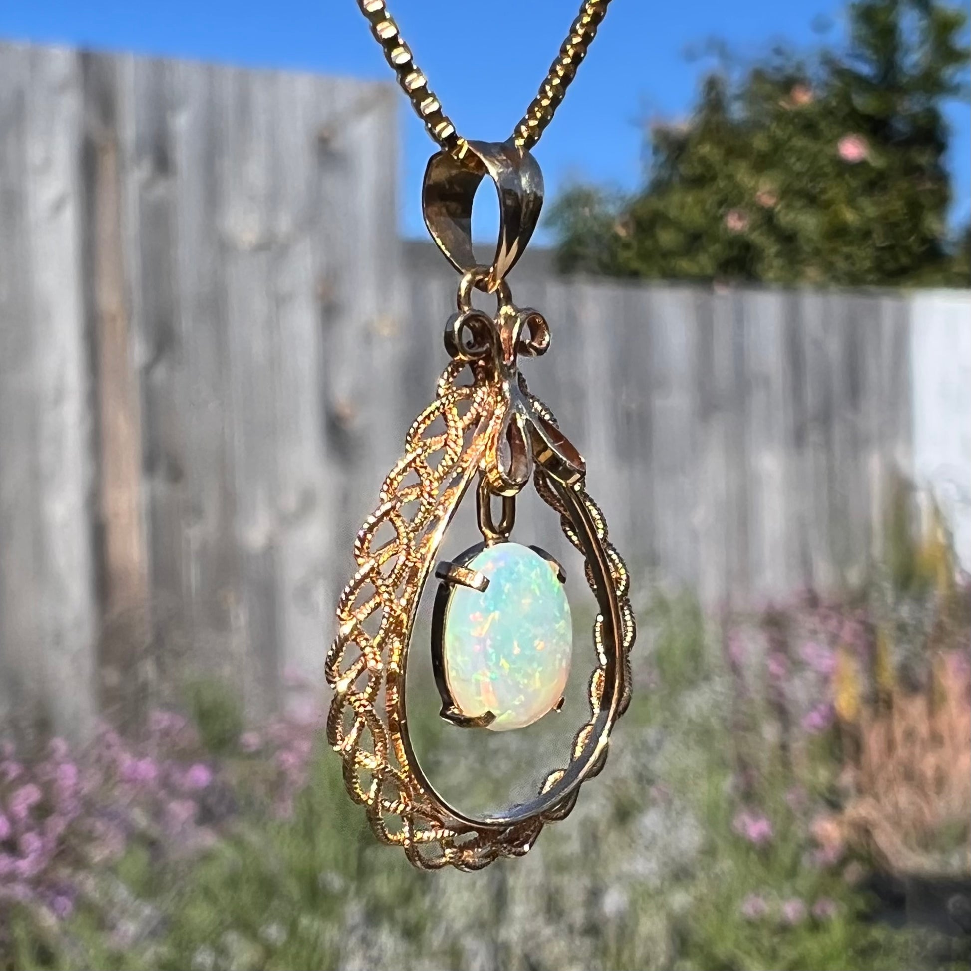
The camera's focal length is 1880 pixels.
lens-to-gold pendant distance - 0.09 m
direct distance the pendant bail at (x=460, y=197)–the opal at (x=509, y=638) - 0.02 m
the opal distance from lens - 0.09 m
